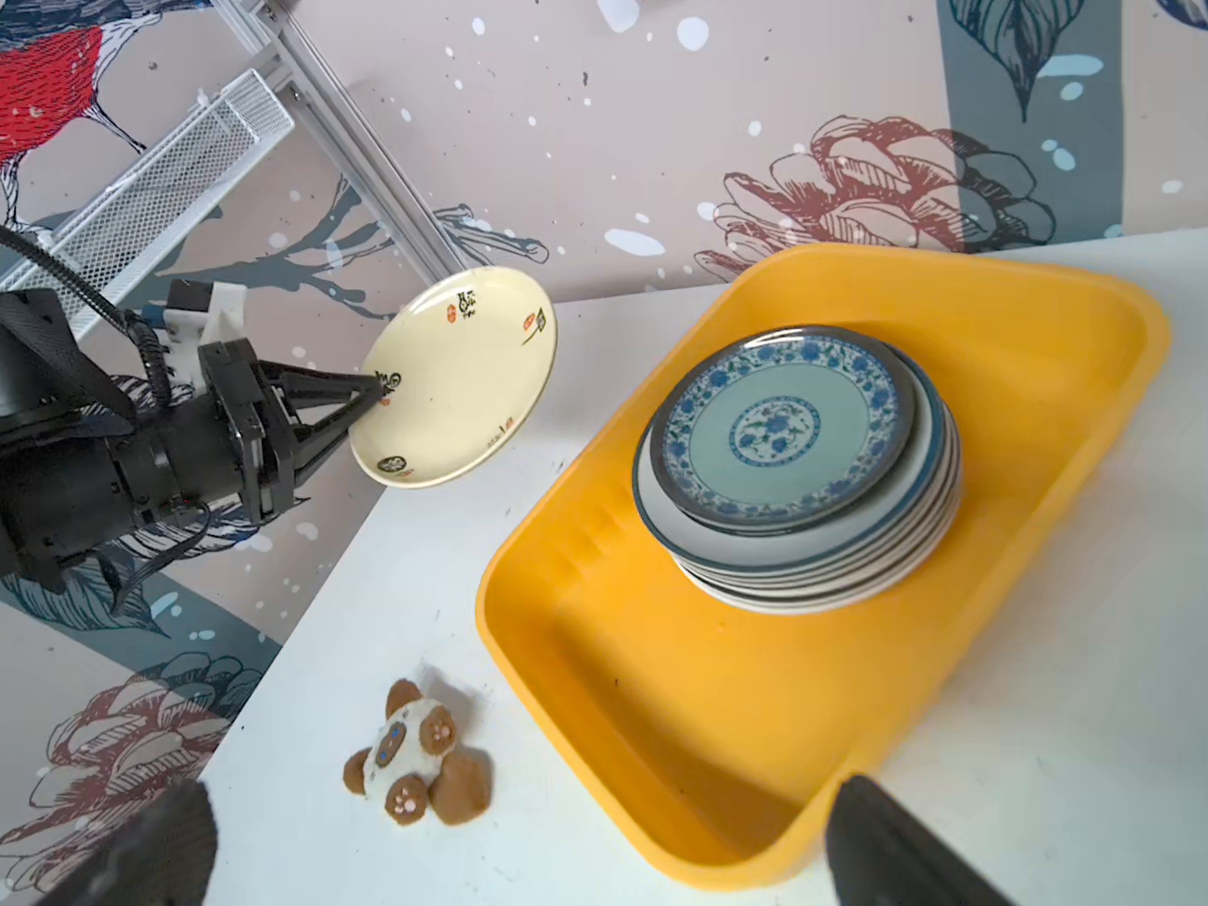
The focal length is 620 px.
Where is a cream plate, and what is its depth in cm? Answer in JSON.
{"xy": [459, 387], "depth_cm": 39.8}
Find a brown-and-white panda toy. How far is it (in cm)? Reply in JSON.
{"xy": [417, 766], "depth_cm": 41.6}
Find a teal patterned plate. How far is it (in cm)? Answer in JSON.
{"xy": [785, 433], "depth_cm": 38.5}
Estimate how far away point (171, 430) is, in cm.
33.7
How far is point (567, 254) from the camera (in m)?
0.700
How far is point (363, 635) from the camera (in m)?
0.575
